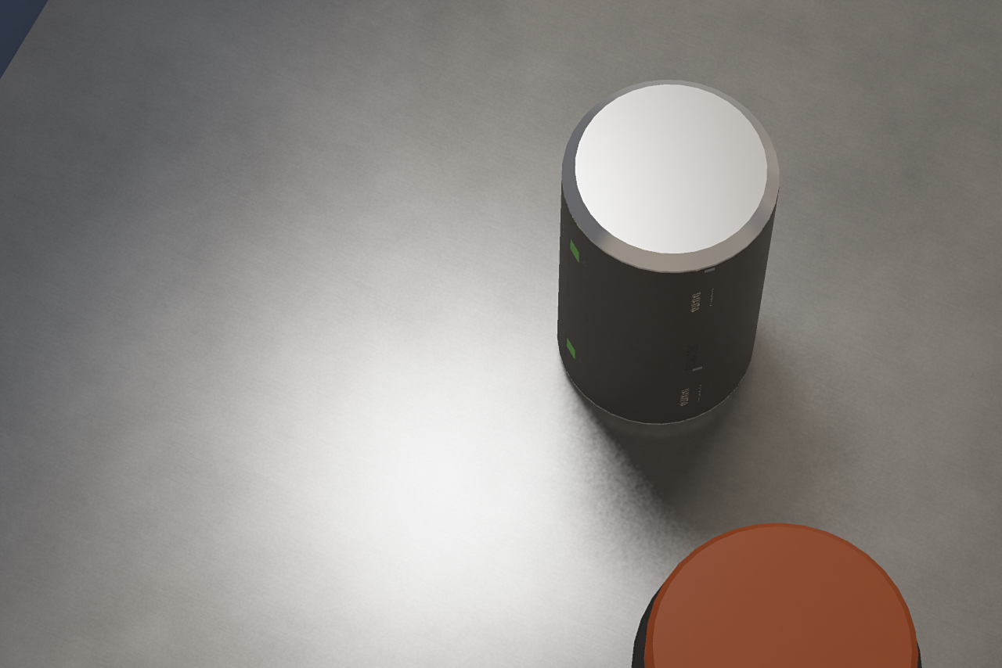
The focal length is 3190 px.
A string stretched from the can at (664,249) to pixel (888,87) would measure 19 cm.
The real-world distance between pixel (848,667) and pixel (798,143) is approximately 25 cm.
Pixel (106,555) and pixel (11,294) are 10 cm apart.
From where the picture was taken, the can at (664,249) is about 95 cm away.
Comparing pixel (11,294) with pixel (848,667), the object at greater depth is pixel (11,294).
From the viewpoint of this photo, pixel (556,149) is 111 cm away.
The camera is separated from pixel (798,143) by 111 cm.
